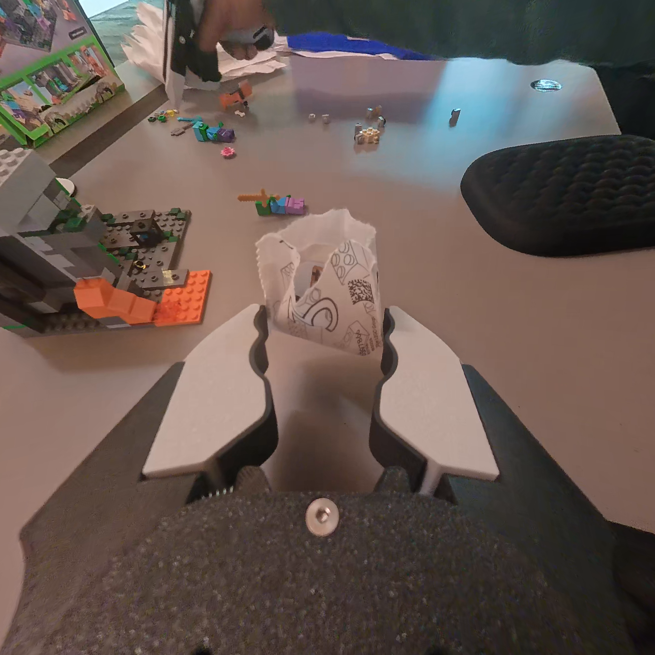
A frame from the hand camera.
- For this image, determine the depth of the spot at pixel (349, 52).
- Somewhere near 47 cm.
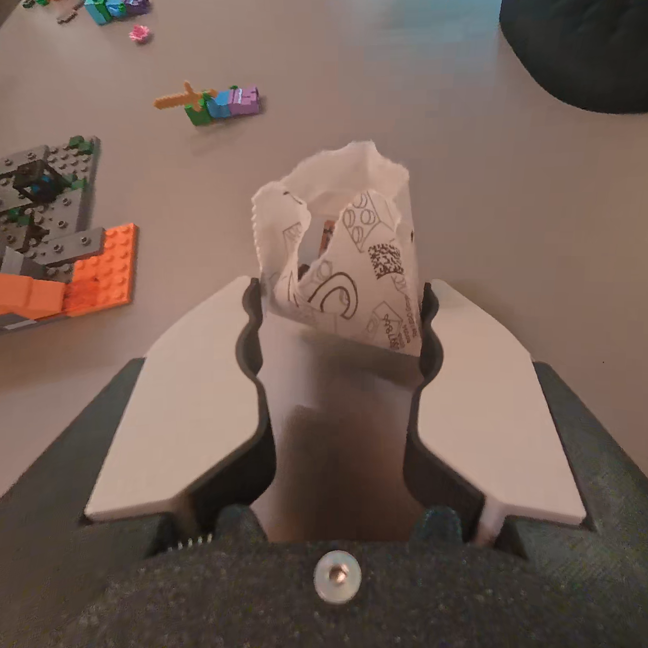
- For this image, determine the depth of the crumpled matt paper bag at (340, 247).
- Somewhere near 11 cm.
